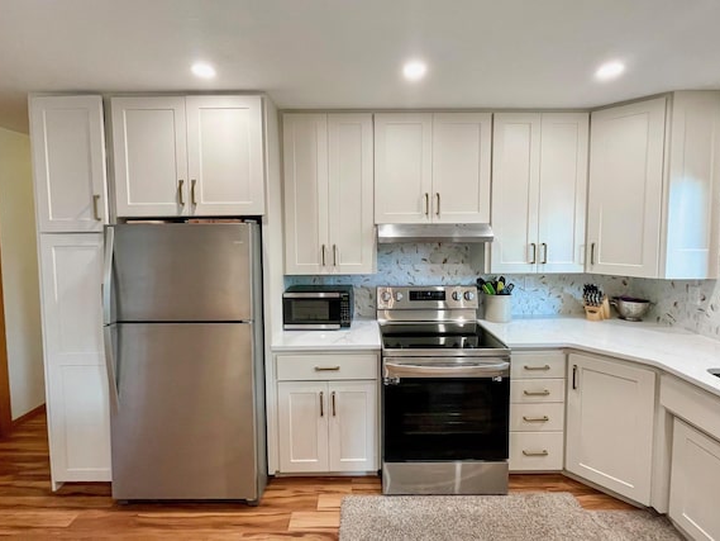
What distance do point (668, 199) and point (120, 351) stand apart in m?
3.26

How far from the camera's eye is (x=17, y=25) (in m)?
1.59

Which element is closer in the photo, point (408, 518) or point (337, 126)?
point (408, 518)

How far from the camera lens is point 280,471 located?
2567mm

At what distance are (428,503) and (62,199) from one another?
270 cm

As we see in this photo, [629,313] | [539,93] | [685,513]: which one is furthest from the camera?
[629,313]

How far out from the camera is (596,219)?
2.76 metres

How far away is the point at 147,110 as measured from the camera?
7.61 ft

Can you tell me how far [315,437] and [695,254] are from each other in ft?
8.30

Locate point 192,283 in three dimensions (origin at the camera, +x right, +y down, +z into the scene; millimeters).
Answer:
(-904, 69, 2242)

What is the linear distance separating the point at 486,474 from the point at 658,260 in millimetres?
1642

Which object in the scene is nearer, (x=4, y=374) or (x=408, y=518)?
(x=408, y=518)

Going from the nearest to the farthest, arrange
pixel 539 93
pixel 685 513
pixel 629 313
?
pixel 685 513, pixel 539 93, pixel 629 313

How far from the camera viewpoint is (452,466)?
2419 mm

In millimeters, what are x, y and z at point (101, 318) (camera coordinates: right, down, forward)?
(-1483, 276, 2379)

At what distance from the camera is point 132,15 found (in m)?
1.52

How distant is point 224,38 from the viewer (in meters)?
1.71

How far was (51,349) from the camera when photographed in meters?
2.40

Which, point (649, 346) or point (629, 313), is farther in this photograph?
point (629, 313)

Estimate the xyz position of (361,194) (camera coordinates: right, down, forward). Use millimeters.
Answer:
(8, -509, 2777)

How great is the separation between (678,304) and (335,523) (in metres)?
2.57

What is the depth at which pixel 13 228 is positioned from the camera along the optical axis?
10.8ft

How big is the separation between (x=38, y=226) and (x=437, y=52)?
2331 mm
